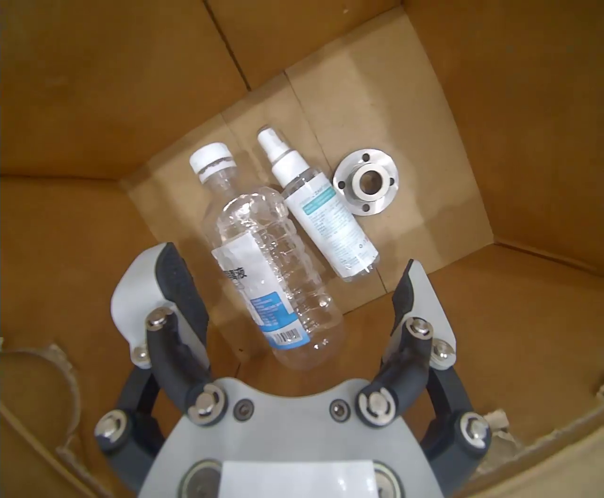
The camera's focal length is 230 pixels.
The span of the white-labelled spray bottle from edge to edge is 3.9 centimeters.
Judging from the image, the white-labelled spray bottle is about 14.6 centimeters long.
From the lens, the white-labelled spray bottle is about 17.5 centimeters away.
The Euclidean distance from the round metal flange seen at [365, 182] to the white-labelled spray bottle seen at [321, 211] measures 5.6 centimeters.
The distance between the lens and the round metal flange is 19.7 centimeters.
